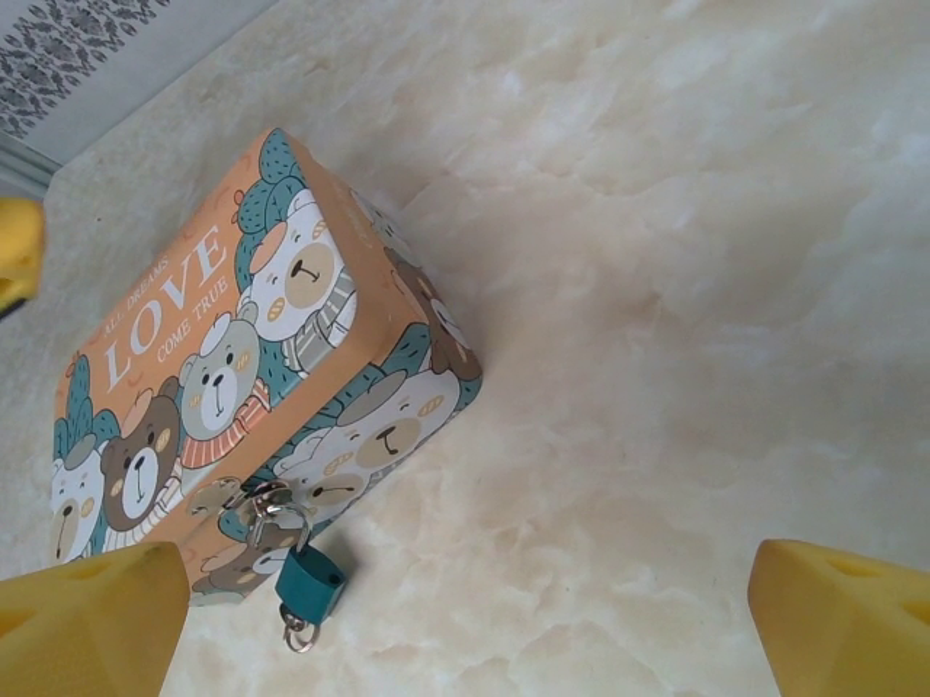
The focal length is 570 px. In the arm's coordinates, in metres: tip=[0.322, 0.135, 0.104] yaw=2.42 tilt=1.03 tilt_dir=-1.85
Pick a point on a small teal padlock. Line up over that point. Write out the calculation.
Small teal padlock: at (310, 581)
Spot straight below the gripper: (656, 589)
Gap right in the picture ≈ -0.123 m
Gap up in the picture ≈ 0.006 m
Picture right, in the arm's axes = (cos(yaw), sin(yaw)) = (cos(2.42), sin(2.42)) = (-0.751, 0.661)
Picture up, in the arm's axes = (-sin(yaw), cos(yaw)) = (-0.661, -0.751)
Move = gap right · picture right + gap up · picture up = -0.123 · (-0.751, 0.661) + 0.006 · (-0.661, -0.751) = (0.088, -0.086) m
Target = tip + move = (0.322, 0.135) + (0.088, -0.086) = (0.410, 0.049) m
Length of the move = √(0.088² + (-0.086)²) = 0.123 m
Lined up before the move (within 0.02 m)? 0.123 ≥ 0.02, so no
